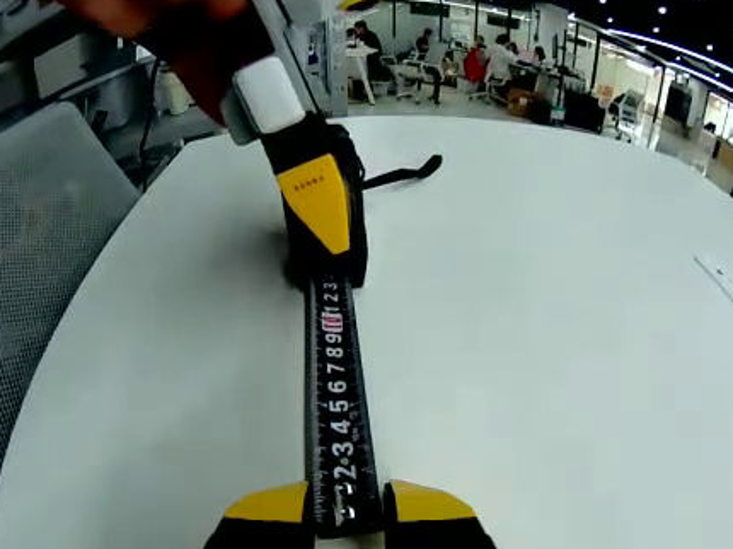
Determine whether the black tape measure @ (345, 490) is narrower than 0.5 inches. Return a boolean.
false
